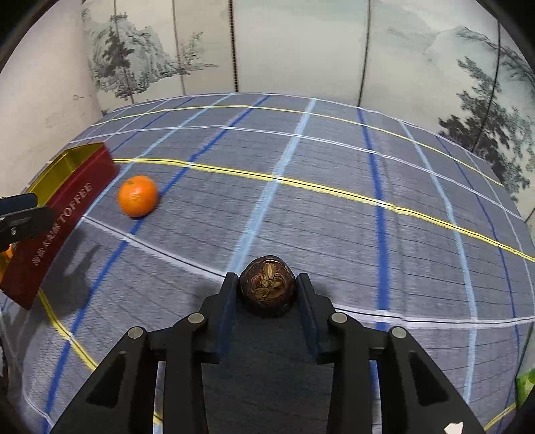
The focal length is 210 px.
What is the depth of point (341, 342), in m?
0.063
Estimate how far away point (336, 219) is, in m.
0.164
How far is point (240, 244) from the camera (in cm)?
15.0
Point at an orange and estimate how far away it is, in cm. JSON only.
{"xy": [138, 193], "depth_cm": 15.4}
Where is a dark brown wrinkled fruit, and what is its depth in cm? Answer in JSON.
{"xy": [266, 280], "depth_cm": 10.7}
